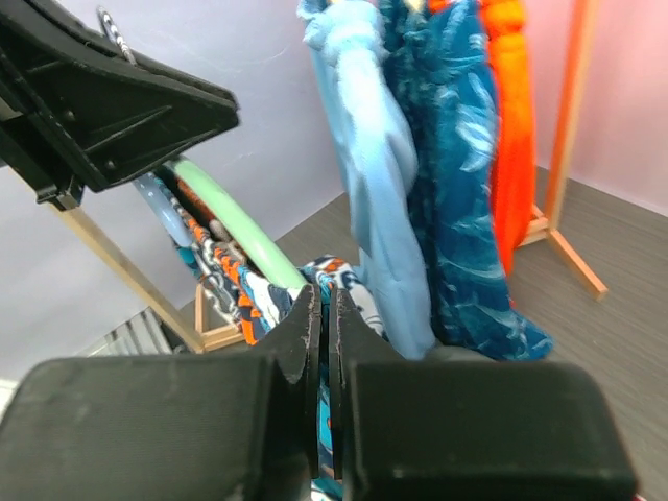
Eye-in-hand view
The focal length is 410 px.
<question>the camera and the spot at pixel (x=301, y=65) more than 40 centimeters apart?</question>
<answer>yep</answer>
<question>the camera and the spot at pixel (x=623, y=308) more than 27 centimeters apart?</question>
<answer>yep</answer>
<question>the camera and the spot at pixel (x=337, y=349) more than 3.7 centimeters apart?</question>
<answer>yep</answer>
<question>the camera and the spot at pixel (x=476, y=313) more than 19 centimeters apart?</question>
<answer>yep</answer>
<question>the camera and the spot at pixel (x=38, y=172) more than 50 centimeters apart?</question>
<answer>nope</answer>
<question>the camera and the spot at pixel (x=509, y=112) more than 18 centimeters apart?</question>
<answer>yep</answer>
